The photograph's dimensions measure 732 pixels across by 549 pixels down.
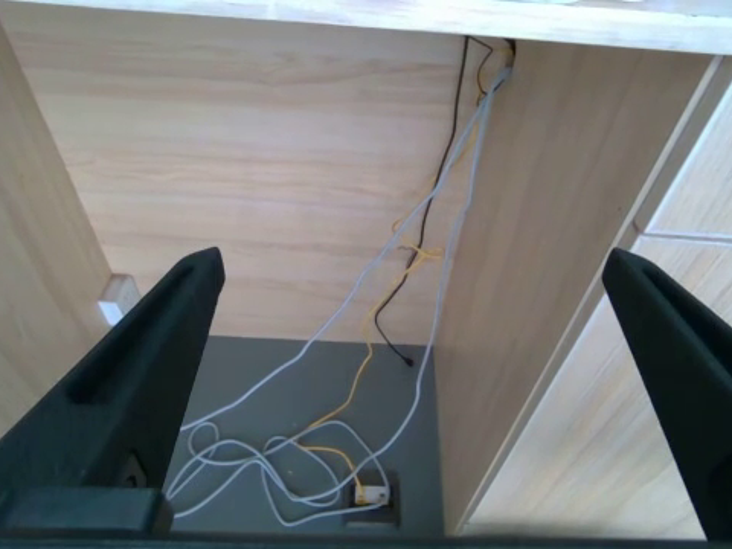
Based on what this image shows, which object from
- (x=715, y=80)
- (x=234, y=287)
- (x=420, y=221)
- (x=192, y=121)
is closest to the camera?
(x=715, y=80)

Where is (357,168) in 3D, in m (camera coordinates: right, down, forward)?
(-0.014, -0.185, 0.918)

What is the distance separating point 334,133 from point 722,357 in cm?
82.6

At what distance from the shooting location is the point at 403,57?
0.780 meters

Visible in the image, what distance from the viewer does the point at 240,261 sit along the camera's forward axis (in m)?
1.092

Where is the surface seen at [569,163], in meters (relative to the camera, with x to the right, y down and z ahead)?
(0.197, -0.106, 0.498)

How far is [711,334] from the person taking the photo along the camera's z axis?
10.0 centimetres

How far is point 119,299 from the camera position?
1087 mm

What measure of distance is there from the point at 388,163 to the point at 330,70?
184 mm

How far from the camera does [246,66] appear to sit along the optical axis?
0.806 metres

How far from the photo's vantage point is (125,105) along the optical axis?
86.1cm

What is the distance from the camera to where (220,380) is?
1.178 meters

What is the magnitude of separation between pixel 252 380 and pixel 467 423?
538 mm

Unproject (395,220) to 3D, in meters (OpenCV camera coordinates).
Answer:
(0.057, -0.101, 0.991)

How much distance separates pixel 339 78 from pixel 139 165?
0.400m

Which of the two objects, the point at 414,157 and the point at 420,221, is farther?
the point at 420,221

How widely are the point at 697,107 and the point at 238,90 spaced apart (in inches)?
27.05

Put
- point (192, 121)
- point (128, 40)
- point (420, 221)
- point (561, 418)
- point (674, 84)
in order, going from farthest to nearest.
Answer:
1. point (420, 221)
2. point (192, 121)
3. point (128, 40)
4. point (561, 418)
5. point (674, 84)

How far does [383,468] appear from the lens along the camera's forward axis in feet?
3.464

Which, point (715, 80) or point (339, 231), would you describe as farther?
point (339, 231)

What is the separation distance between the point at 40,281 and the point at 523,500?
845mm

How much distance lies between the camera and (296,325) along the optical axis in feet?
4.017

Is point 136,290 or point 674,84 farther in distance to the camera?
point 136,290
